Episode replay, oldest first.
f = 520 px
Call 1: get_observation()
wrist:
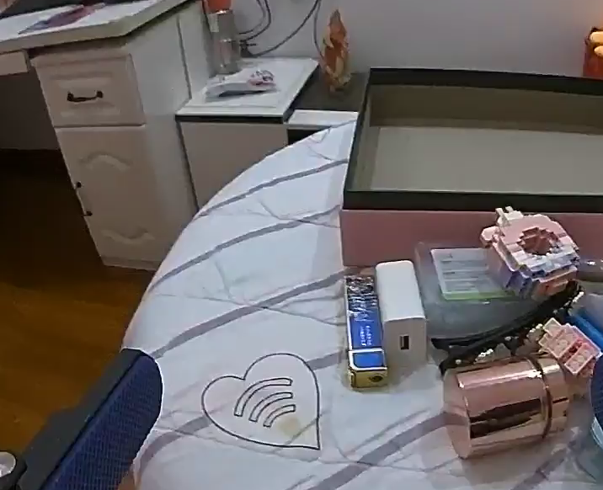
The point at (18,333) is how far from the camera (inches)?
Around 52.9 inches.
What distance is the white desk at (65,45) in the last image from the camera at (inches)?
Roughly 43.0 inches.
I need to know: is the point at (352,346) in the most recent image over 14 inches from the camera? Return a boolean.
false
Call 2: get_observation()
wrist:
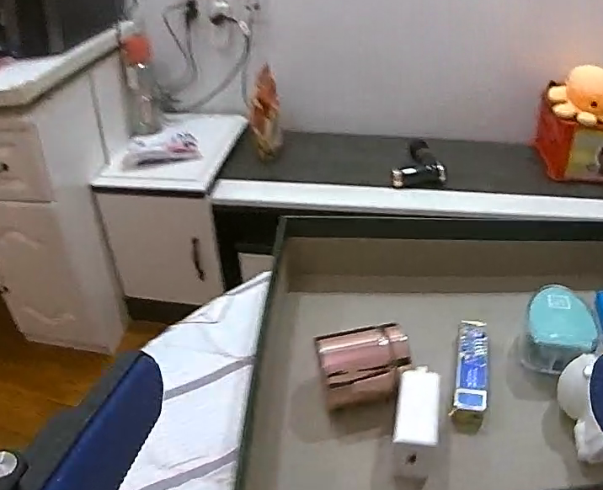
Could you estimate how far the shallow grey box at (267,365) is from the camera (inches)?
Roughly 12.4 inches.
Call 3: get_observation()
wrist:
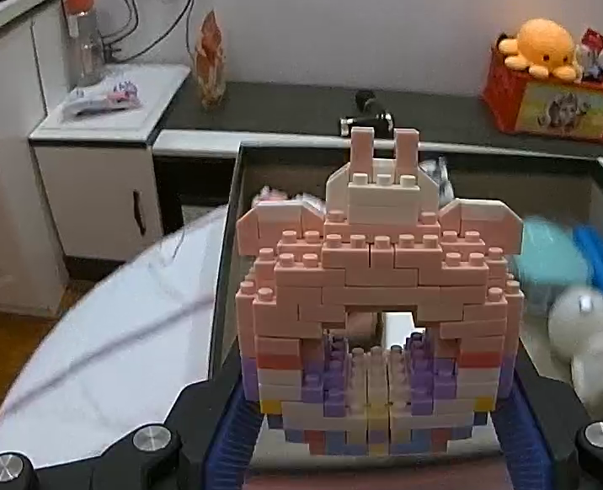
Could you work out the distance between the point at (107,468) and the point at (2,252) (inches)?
My estimate is 47.7 inches.
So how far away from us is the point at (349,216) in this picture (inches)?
Looks like 3.5 inches.
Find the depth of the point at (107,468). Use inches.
I'd say 2.9 inches.
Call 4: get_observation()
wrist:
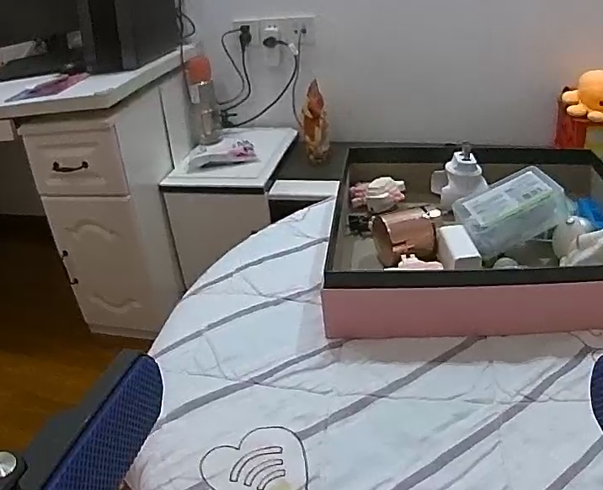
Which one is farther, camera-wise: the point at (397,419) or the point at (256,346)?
The point at (256,346) is more distant.
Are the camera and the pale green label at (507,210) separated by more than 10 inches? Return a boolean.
true
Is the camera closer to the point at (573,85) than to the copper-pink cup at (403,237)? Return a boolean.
false
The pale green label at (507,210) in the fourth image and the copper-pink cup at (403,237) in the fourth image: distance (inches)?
Best guess: 3.6 inches.
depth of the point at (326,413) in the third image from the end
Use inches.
I'd say 12.4 inches.
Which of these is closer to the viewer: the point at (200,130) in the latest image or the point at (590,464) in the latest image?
The point at (590,464) in the latest image is closest.
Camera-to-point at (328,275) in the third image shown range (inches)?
Somewhere near 3.3 inches.
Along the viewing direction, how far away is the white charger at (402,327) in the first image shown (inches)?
It's about 10.8 inches away.
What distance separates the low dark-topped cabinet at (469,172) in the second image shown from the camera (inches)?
I'd say 47.5 inches.
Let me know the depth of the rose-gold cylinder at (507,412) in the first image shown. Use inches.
8.5 inches or so.
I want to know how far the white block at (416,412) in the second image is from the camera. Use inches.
10.5 inches, roughly.
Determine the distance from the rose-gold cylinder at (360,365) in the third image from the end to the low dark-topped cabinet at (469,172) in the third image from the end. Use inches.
Looks like 39.9 inches.
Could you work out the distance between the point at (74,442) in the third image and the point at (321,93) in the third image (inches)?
roughly 46.3 inches
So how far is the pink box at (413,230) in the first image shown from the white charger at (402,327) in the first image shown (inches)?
About 3.4 inches apart.
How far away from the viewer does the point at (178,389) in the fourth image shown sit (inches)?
13.9 inches.
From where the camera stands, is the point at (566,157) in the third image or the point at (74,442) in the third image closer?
That would be the point at (74,442) in the third image.
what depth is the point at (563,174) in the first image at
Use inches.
The depth is 16.5 inches.
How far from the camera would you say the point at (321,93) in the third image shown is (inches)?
50.9 inches.
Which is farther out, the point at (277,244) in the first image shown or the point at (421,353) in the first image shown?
The point at (277,244) in the first image shown is further away.
